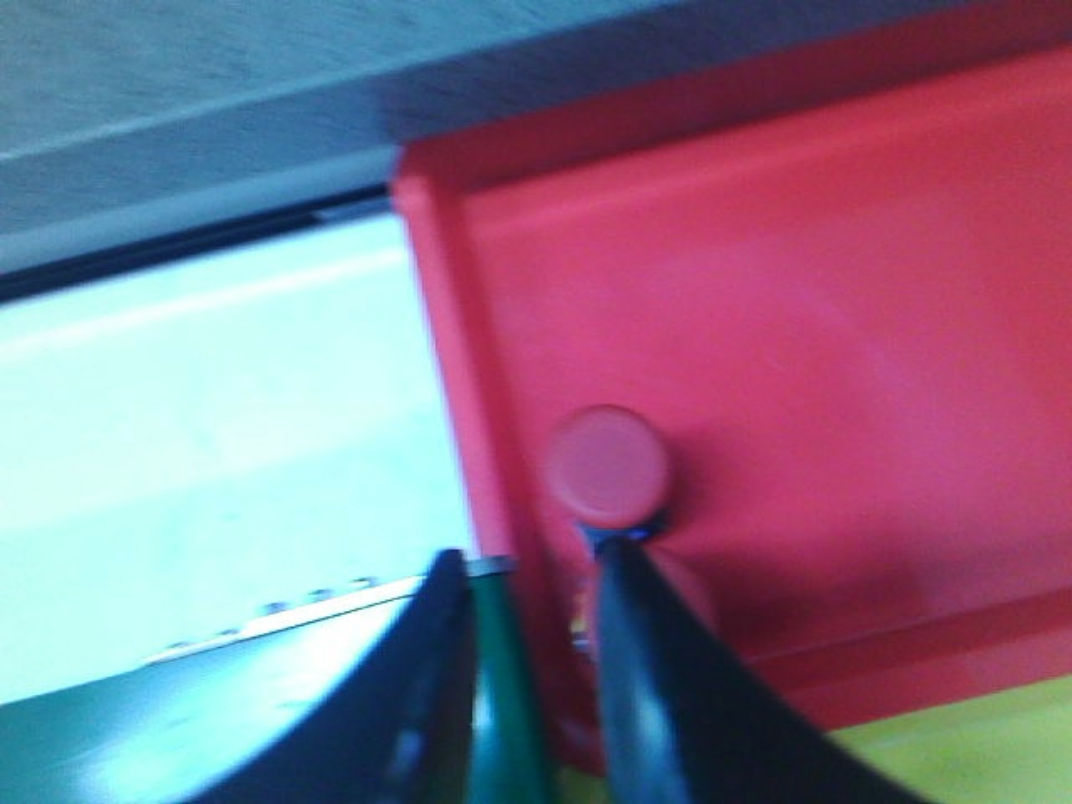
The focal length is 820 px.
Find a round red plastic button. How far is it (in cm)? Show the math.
Pixel: (610, 463)
Edge pixels: (563, 422), (657, 516)
Apparent size = √((657 - 563)² + (516 - 422)²) = 133 px
True size ≈ 3.8 cm
Distance from the camera = focal length × true size / apparent size = 820 × 3.8 / 133 = 23.4 cm
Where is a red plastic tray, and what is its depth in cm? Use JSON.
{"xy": [804, 283], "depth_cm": 33.5}
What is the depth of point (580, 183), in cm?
35.6
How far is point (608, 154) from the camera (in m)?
0.355
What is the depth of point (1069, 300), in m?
0.323
